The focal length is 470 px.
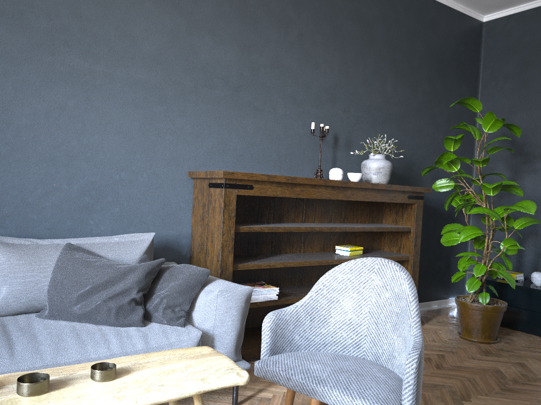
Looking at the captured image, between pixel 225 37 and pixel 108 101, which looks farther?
pixel 225 37

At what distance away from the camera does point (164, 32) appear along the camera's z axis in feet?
9.49

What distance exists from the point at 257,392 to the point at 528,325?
2.63 meters

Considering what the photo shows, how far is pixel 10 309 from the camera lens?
2.15 metres

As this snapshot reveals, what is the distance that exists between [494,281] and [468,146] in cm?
146

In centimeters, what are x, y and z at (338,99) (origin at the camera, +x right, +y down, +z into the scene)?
(54, -88, 375)

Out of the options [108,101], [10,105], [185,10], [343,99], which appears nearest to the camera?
[10,105]

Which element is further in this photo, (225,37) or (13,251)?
(225,37)

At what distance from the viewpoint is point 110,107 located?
2.73 metres

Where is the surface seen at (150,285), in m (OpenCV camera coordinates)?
(-0.57, 0.36, 2.24)

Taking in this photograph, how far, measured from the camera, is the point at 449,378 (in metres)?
2.82

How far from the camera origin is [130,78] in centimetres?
279

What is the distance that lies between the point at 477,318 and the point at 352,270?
2079mm

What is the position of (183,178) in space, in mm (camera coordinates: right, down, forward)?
(-564, -203, 3021)

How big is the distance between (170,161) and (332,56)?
161cm

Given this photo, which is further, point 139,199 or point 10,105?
point 139,199

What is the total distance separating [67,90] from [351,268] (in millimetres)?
1833

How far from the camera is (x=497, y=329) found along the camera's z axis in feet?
11.7

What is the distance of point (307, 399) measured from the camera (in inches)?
95.3

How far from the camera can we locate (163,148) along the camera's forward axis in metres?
2.93

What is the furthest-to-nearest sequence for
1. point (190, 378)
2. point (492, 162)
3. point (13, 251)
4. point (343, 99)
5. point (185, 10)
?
1. point (492, 162)
2. point (343, 99)
3. point (185, 10)
4. point (13, 251)
5. point (190, 378)

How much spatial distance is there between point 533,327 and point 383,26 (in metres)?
2.81

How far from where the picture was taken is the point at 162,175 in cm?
294
